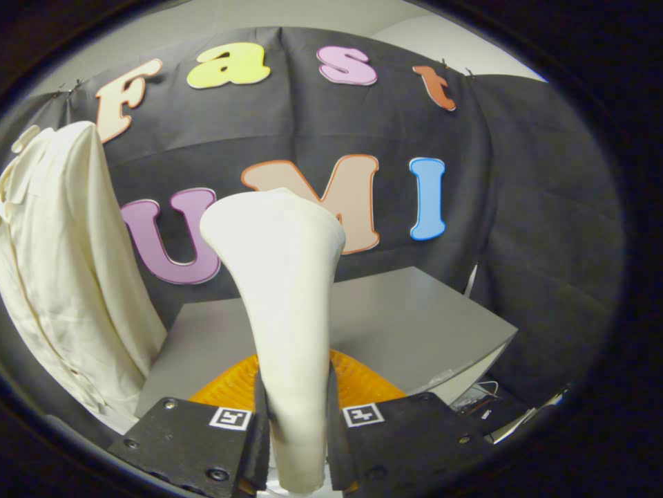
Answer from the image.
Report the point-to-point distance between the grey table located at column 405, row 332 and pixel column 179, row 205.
0.550 m
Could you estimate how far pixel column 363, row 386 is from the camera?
0.091 m
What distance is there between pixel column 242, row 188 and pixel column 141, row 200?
0.277 m
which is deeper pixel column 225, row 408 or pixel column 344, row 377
pixel column 344, row 377
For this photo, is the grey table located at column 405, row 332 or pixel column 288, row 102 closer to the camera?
the grey table located at column 405, row 332
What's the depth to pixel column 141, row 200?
0.389 m
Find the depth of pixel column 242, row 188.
0.467 m
